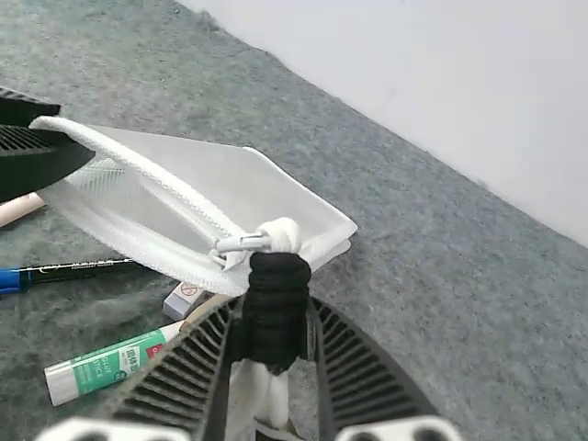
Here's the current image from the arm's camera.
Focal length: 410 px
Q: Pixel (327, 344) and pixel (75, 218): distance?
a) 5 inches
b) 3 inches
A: a) 5 inches
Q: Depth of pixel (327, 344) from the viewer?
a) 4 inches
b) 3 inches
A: a) 4 inches
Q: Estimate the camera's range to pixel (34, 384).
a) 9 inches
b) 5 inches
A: a) 9 inches
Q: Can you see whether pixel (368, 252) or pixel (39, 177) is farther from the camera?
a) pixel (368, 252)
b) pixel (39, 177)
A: a) pixel (368, 252)
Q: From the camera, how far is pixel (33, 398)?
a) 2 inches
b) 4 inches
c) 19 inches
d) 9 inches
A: d) 9 inches
